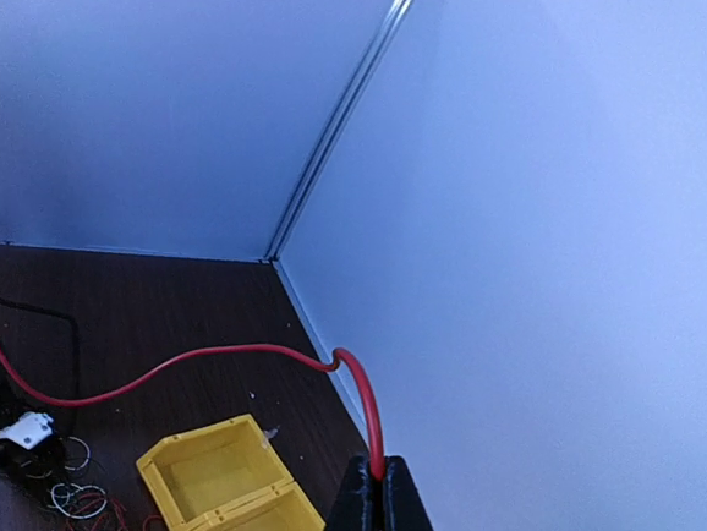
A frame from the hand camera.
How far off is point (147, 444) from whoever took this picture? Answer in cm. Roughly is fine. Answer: Looking through the camera, point (147, 444) is about 52 centimetres away.
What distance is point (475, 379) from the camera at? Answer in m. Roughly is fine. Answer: The estimated depth of point (475, 379) from the camera is 0.60 metres.
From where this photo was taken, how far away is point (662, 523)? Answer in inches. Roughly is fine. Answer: Seen from the camera, point (662, 523) lies at a depth of 14 inches.
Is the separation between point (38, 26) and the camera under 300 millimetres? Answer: no
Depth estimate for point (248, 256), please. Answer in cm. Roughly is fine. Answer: Looking through the camera, point (248, 256) is about 105 centimetres away.
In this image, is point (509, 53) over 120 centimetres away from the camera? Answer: no
